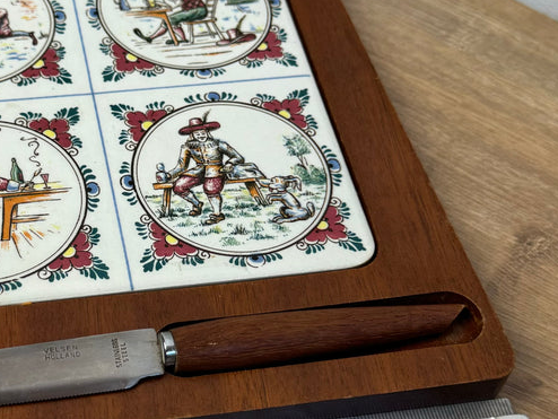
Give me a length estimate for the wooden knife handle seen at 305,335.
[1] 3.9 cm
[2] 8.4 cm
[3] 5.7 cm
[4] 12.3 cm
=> 2
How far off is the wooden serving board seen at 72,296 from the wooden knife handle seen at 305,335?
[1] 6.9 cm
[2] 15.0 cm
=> 1
